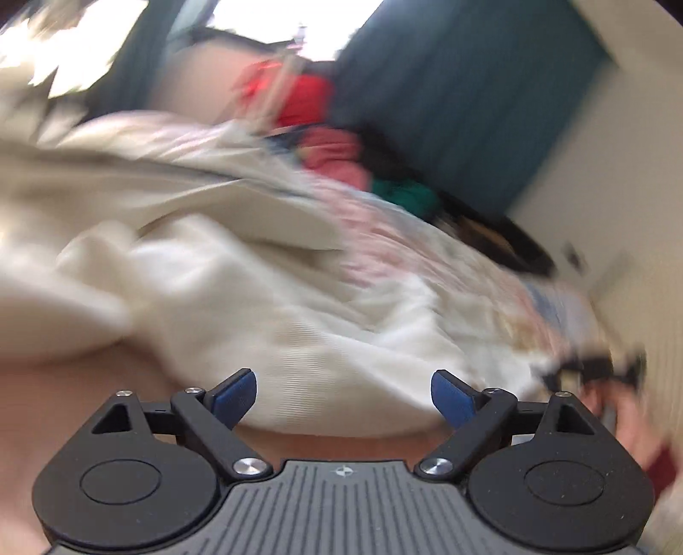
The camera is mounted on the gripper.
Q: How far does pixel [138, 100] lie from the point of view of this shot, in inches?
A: 44.8 inches
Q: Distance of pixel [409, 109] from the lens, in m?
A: 1.483 metres
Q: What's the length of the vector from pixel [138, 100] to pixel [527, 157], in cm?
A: 233.3 centimetres
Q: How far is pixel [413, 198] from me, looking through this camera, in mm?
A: 1305 millimetres
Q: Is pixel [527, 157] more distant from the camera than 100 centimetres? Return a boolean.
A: true
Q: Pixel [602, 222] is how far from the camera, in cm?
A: 136.6 centimetres
